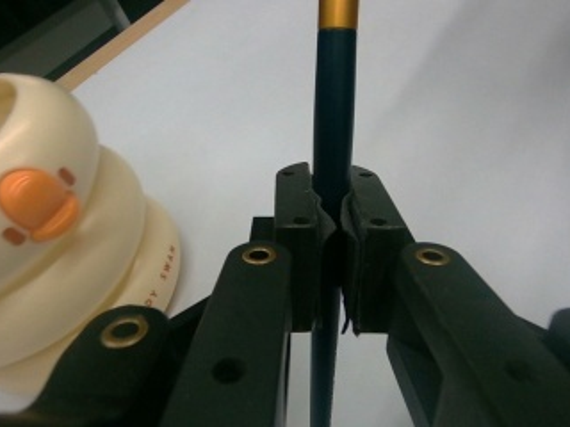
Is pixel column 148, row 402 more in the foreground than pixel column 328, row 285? Yes.
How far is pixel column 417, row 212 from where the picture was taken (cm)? 17.8 cm.
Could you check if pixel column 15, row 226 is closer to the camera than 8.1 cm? No.
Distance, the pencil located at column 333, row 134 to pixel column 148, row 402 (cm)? 6.1 cm.
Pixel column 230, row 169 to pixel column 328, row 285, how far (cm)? 15.3 cm.
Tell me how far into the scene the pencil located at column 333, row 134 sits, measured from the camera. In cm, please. 8.5 cm.
